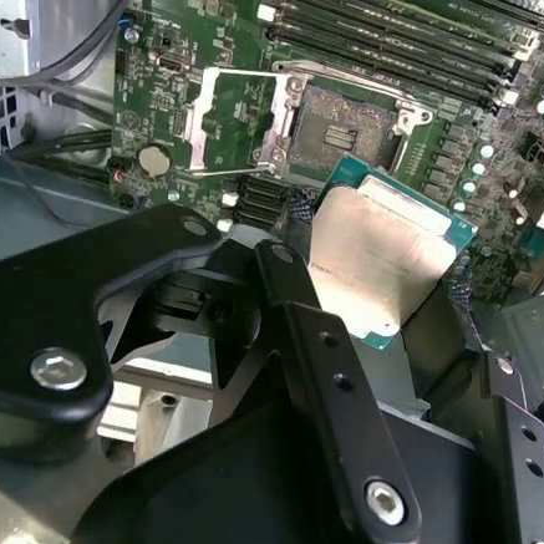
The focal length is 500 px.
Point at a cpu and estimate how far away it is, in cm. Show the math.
Location: (389, 243)
Edges: (311, 221), (431, 290)
Size in pixels = sqrt((431 - 311)^2 + (290 - 221)^2) = 138 px
Physical size: about 4.2 cm
Depth = focal length * physical size / size in pixels = 500 * 4.2 / 138 = 15.2 cm
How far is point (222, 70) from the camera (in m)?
0.288
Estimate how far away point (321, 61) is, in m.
0.291
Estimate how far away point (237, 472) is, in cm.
6.3
